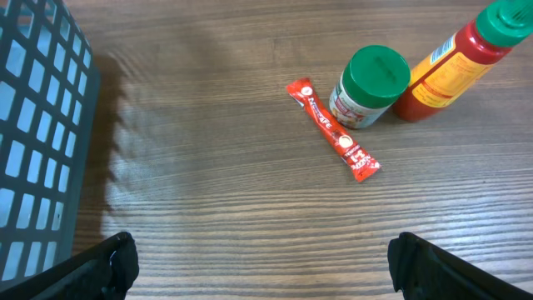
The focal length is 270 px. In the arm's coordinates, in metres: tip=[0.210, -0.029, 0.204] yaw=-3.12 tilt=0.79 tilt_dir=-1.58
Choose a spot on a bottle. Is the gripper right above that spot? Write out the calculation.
Bottle: at (450, 70)
Going straight down, the gripper lands at: (259, 244)
Gap right in the image: about 0.192 m
Gap up in the image: about 0.169 m
Image right, in the arm's axes = (cos(yaw), sin(yaw)) = (cos(-3.12), sin(-3.12)) = (-1.000, -0.022)
Image up, in the arm's axes = (-sin(yaw), cos(yaw)) = (0.022, -1.000)
Move = gap right * image right + gap up * image up = 0.192 * (-1.000, -0.022) + 0.169 * (0.022, -1.000) = (-0.188, -0.173) m
Goal = tip + move = (0.210, -0.029) + (-0.188, -0.173) = (0.022, -0.202) m
Distance to move = sqrt((-0.188)^2 + (-0.173)^2) = 0.255 m
Lined up (within 0.02 m)? 0.255 >= 0.02, so no
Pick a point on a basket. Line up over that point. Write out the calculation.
Basket: at (48, 72)
Going straight down, the gripper lands at: (259, 244)
Gap right in the image: about -0.193 m
Gap up in the image: about 0.146 m
Image right, in the arm's axes = (cos(yaw), sin(yaw)) = (cos(-3.12), sin(-3.12)) = (-1.000, -0.022)
Image up, in the arm's axes = (-sin(yaw), cos(yaw)) = (0.022, -1.000)
Move = gap right * image right + gap up * image up = -0.193 * (-1.000, -0.022) + 0.146 * (0.022, -1.000) = (0.196, -0.142) m
Goal = tip + move = (0.210, -0.029) + (0.196, -0.142) = (0.406, -0.171) m
Distance to move = sqrt(0.196^2 + (-0.142)^2) = 0.242 m
Lined up to begin with (within 0.02 m)? 0.242 >= 0.02, so no
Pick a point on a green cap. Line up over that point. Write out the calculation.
Green cap: at (376, 76)
Going straight down, the gripper lands at: (259, 244)
Gap right in the image: about 0.119 m
Gap up in the image: about 0.166 m
Image right, in the arm's axes = (cos(yaw), sin(yaw)) = (cos(-3.12), sin(-3.12)) = (-1.000, -0.022)
Image up, in the arm's axes = (-sin(yaw), cos(yaw)) = (0.022, -1.000)
Move = gap right * image right + gap up * image up = 0.119 * (-1.000, -0.022) + 0.166 * (0.022, -1.000) = (-0.115, -0.169) m
Goal = tip + move = (0.210, -0.029) + (-0.115, -0.169) = (0.095, -0.198) m
Distance to move = sqrt((-0.115)^2 + (-0.169)^2) = 0.204 m
Lined up to begin with (within 0.02 m)? 0.204 >= 0.02, so no
